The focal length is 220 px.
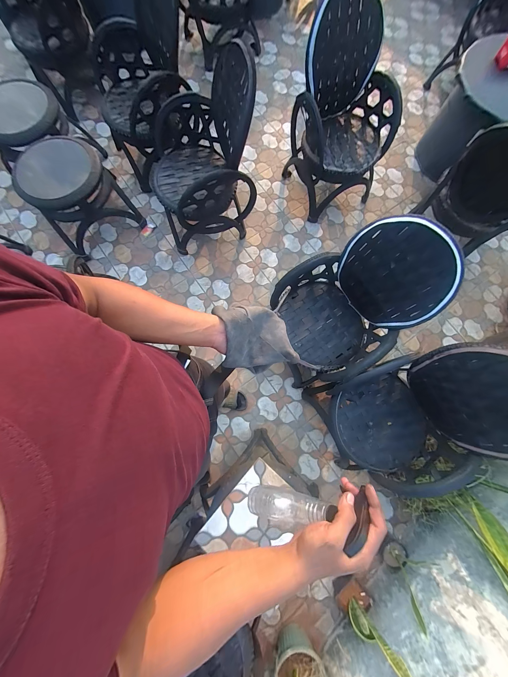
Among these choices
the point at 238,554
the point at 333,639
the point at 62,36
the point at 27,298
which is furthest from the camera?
the point at 62,36

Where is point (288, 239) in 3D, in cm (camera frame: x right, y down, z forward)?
(23.5, -66.9, 152.5)

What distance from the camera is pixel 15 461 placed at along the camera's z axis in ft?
0.423

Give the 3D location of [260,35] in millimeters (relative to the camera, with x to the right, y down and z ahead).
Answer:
(54, -2382, 1768)

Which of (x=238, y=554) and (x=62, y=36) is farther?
(x=62, y=36)

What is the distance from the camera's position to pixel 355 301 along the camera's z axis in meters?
1.044

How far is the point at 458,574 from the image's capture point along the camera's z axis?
3.057 feet

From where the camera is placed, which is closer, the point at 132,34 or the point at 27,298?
the point at 27,298

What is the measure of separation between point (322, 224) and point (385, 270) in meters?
0.836

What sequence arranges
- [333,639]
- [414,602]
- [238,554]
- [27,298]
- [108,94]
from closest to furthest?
1. [27,298]
2. [238,554]
3. [414,602]
4. [333,639]
5. [108,94]

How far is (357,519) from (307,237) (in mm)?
1566

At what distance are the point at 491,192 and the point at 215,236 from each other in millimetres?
1481

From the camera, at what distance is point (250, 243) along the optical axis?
4.998 ft

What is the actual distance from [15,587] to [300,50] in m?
2.955

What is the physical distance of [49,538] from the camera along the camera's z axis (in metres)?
0.133

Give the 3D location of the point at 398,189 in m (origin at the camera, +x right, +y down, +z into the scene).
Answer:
(1.048, -1.077, 1.627)

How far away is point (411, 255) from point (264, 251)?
2.974 feet

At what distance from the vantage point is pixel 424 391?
3.295 feet

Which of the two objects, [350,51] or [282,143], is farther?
[282,143]

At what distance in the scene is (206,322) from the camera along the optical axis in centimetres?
44.3

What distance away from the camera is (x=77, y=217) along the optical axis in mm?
1301

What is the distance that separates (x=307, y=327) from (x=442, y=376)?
0.563 metres

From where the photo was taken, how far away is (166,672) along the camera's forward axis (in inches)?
10.25
